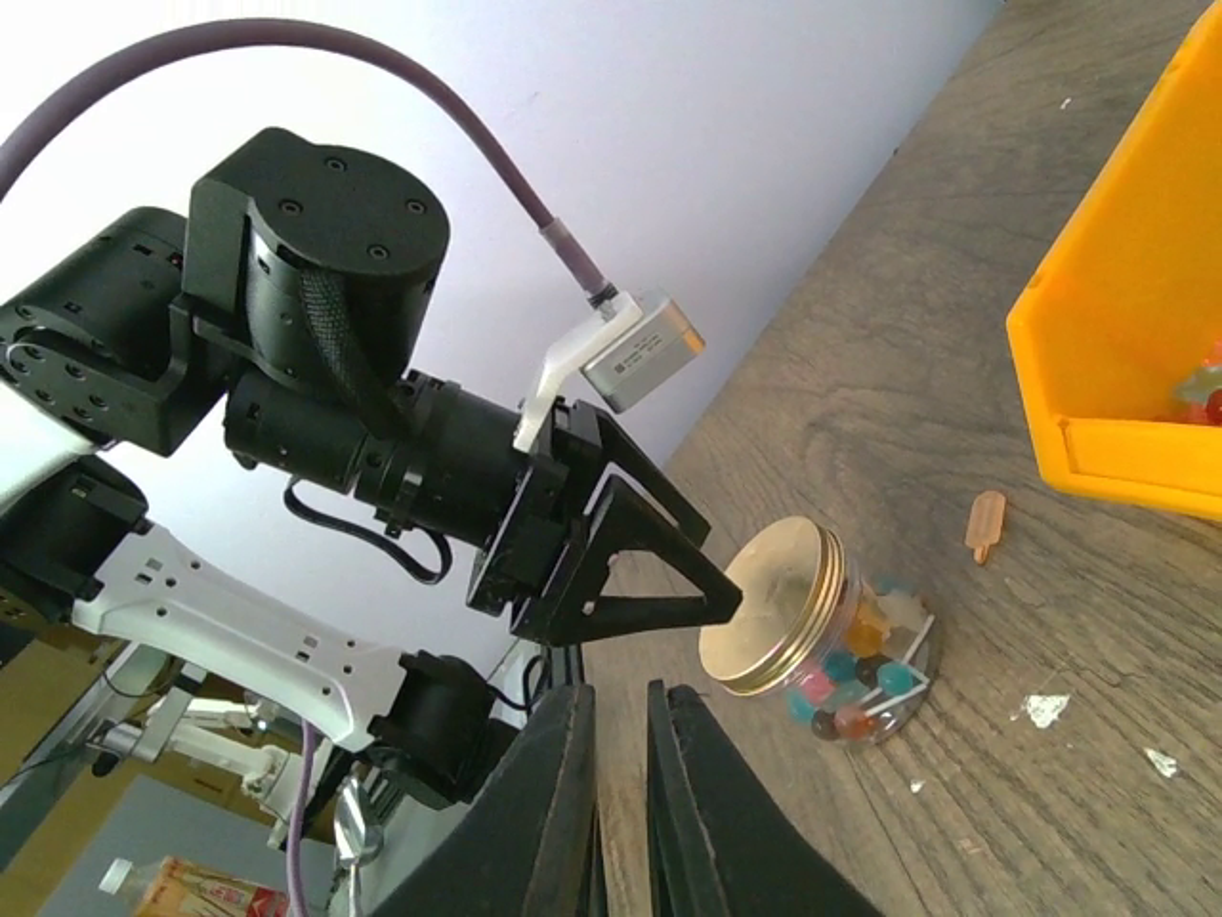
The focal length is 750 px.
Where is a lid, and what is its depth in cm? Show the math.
Position in the image: (787, 574)
Endpoints: (720, 682), (822, 529)
Apparent span = sqrt((822 - 720)^2 + (682 - 529)^2) = 184 px
Physical span ≈ 7.8 cm
Depth = focal length * physical span / apparent span = 750 * 7.8 / 184 = 31.8 cm
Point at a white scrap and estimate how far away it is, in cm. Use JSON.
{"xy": [1165, 763], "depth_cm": 21.9}
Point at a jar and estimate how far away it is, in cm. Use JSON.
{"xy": [825, 639], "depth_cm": 29.5}
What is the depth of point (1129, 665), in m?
0.243
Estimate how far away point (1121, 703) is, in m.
0.238
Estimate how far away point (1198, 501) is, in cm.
21.8
